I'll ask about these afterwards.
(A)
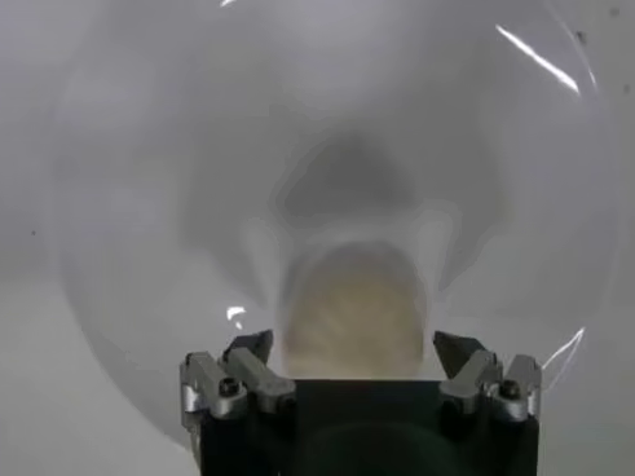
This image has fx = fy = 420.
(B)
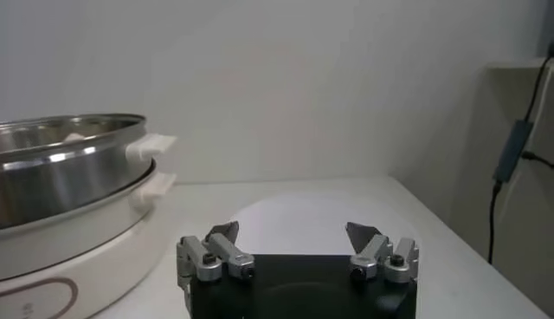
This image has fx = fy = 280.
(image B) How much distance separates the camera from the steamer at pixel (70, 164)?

0.298 m

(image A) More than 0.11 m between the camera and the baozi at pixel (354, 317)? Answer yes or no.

yes

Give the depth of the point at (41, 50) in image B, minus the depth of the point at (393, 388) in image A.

0.506 m

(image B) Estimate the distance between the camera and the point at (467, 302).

0.350 m

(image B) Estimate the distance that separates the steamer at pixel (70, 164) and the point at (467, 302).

0.490 m

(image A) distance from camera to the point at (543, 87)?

0.236 m

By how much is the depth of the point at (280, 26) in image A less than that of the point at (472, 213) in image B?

0.559 m

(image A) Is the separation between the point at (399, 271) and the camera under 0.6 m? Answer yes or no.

yes

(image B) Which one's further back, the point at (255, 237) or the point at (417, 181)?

the point at (417, 181)

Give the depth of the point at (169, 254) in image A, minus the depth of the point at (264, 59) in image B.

-0.421 m

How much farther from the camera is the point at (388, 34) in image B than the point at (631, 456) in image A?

0.383 m

